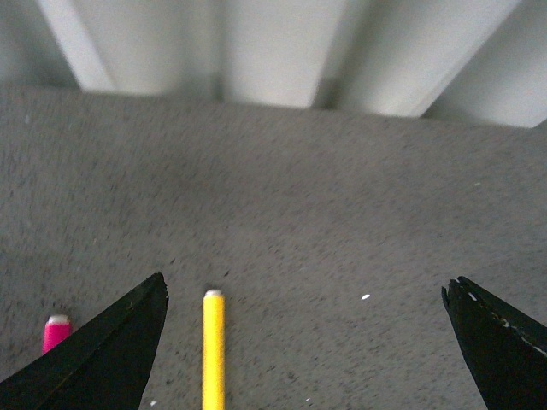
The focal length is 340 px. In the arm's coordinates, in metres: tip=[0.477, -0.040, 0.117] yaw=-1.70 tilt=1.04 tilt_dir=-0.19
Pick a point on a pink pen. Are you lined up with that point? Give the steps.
Pink pen: at (57, 329)
Where the gripper would land if lowered vertically: (251, 356)
Gap right in the picture ≈ -0.154 m
Gap up in the picture ≈ 0.014 m
Picture right, in the arm's axes = (cos(yaw), sin(yaw)) = (cos(-1.70), sin(-1.70)) = (-0.129, -0.992)
Picture up, in the arm's axes = (-sin(yaw), cos(yaw)) = (0.992, -0.129)
Move = gap right · picture right + gap up · picture up = -0.154 · (-0.129, -0.992) + 0.014 · (0.992, -0.129) = (0.034, 0.151) m
Goal = tip + move = (0.477, -0.040) + (0.034, 0.151) = (0.511, 0.111) m
Length of the move = √(0.034² + 0.151²) = 0.155 m
Lined up (within 0.02 m)? 0.155 ≥ 0.02, so no
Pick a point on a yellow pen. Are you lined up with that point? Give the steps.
Yellow pen: at (214, 299)
Where the gripper would land if lowered vertically: (251, 356)
Gap right in the picture ≈ -0.035 m
Gap up in the picture ≈ 0.044 m
Picture right, in the arm's axes = (cos(yaw), sin(yaw)) = (cos(-1.70), sin(-1.70)) = (-0.129, -0.992)
Picture up, in the arm's axes = (-sin(yaw), cos(yaw)) = (0.992, -0.129)
Move = gap right · picture right + gap up · picture up = -0.035 · (-0.129, -0.992) + 0.044 · (0.992, -0.129) = (0.048, 0.029) m
Goal = tip + move = (0.477, -0.040) + (0.048, 0.029) = (0.525, -0.011) m
Length of the move = √(0.048² + 0.029²) = 0.056 m
Lined up (within 0.02 m)? 0.056 ≥ 0.02, so no
